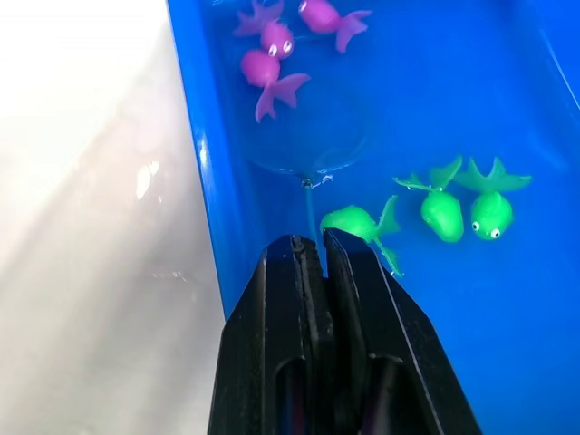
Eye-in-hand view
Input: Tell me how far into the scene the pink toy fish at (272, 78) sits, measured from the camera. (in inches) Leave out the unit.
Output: 7.1
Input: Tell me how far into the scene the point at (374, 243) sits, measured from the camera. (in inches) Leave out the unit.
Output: 6.1
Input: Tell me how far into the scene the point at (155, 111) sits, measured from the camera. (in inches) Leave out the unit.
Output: 8.2
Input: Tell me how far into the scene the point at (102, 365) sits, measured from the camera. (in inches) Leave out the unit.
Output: 6.8
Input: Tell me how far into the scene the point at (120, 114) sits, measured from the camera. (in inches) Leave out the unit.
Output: 8.2
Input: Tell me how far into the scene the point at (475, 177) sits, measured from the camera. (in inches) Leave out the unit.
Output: 6.6
